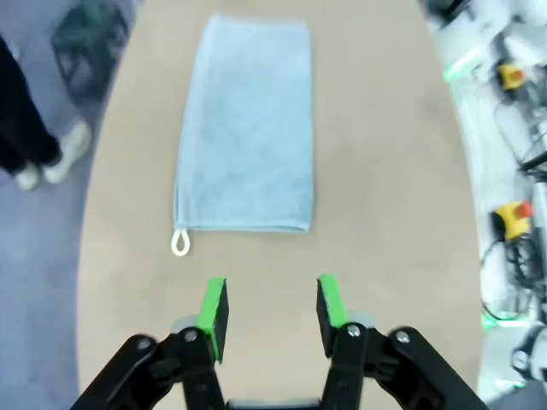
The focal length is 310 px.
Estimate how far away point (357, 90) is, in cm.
46.6
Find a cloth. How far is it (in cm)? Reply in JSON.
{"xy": [245, 172], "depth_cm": 39.8}
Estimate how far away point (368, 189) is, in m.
0.43
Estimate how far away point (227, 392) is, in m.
0.33
